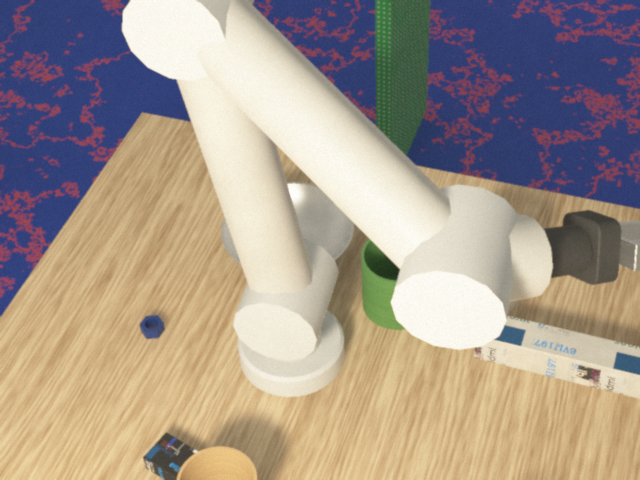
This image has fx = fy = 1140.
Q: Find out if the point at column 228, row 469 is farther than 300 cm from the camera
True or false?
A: false
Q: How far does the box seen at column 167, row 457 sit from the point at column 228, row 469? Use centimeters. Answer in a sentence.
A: The distance is about 8 cm.
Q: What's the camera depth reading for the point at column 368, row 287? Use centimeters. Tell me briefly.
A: 135 cm or so.
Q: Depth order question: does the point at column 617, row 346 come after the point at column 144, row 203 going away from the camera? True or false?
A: false
